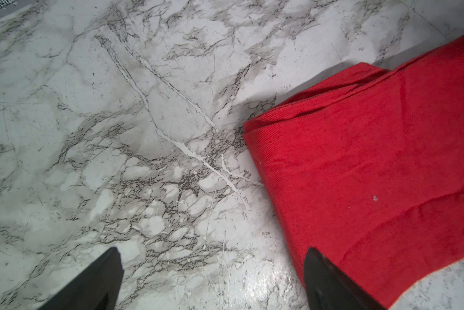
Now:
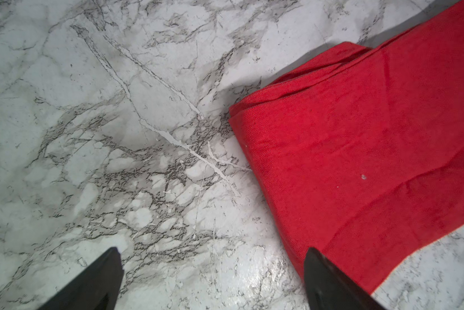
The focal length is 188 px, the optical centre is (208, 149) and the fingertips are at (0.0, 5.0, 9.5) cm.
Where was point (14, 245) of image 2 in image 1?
[32, 245]
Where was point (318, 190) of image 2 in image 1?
[329, 209]
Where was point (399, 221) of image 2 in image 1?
[410, 245]
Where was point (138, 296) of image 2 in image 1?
[148, 302]
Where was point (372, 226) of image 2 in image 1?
[382, 248]
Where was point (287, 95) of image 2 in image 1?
[303, 115]
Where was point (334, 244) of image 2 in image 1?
[343, 264]
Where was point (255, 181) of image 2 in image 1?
[266, 196]
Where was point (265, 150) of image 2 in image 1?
[279, 169]
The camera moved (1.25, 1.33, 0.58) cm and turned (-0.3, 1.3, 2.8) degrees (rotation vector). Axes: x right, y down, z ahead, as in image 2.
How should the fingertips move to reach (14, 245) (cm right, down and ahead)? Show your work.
Same point in image 1: (32, 245)
Lens distortion: small
Corrected for the turn = (32, 245) rotated by (0.3, -1.3, -2.8) degrees = (29, 255)
Parallax in x = 29 - 14 = 15 px
Pixels from centre = 29 - 208 = -179 px
Depth = (focal length * move right - pixels from centre * move ahead) / parallax = (188 * 1.25 - (-179) * 0.58) / 15 = (235 - (-103.82)) / 15 = 338.82 / 15 = 22.6 cm
Right of the camera: about -23.4 cm
Down from the camera: about 10.8 cm
From the fingertips = (right, down, depth) - fingertips = (-23.4, 10.8, 22.6) - (0.0, 5.0, 9.5) = (-23.4, 5.8, 13.1) cm
Between the fingers? no
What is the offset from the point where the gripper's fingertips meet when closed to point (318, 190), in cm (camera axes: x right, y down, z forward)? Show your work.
Same point in image 1: (329, 209)
Lens distortion: small, but non-square pixels can throw off triangulation
Depth by eye: about 22.0 cm
Right of the camera: about 12.9 cm
Down from the camera: about 4.4 cm
From the fingertips = (right, down, depth) - fingertips = (12.9, 4.4, 22.0) - (0.0, 5.0, 9.5) = (12.9, -0.6, 12.5) cm
Between the fingers? no
